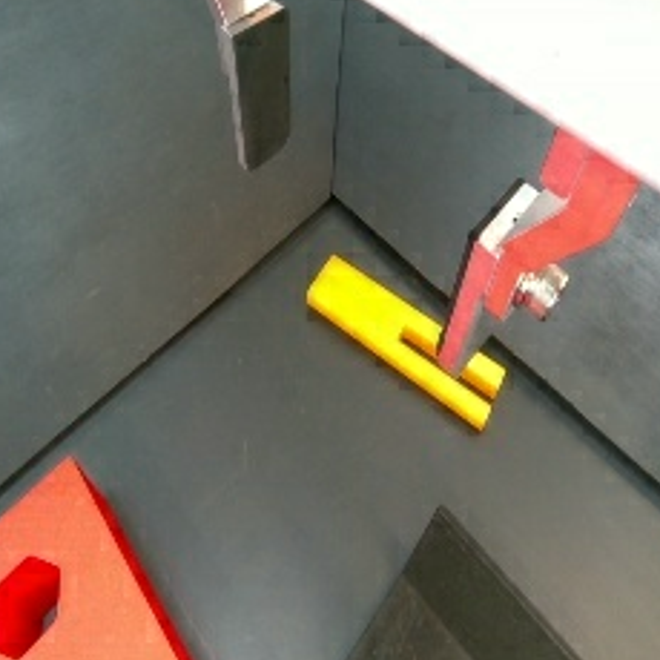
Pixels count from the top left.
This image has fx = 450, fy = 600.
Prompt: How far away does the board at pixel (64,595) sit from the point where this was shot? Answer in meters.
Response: 0.218 m

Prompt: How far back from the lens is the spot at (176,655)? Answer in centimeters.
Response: 21.1 cm

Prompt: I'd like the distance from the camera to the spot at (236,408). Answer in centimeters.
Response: 32.3 cm

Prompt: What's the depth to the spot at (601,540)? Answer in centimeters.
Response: 28.3 cm

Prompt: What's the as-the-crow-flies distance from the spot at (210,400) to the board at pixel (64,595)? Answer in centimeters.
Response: 13.1 cm

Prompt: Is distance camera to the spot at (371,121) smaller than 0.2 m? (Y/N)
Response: N

